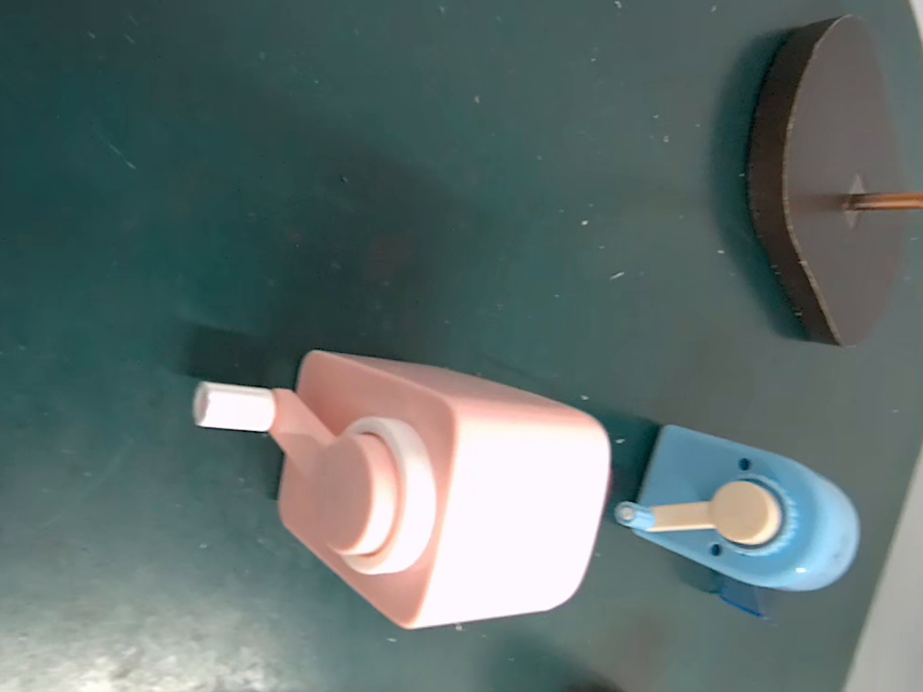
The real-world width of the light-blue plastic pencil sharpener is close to 56 millimetres.
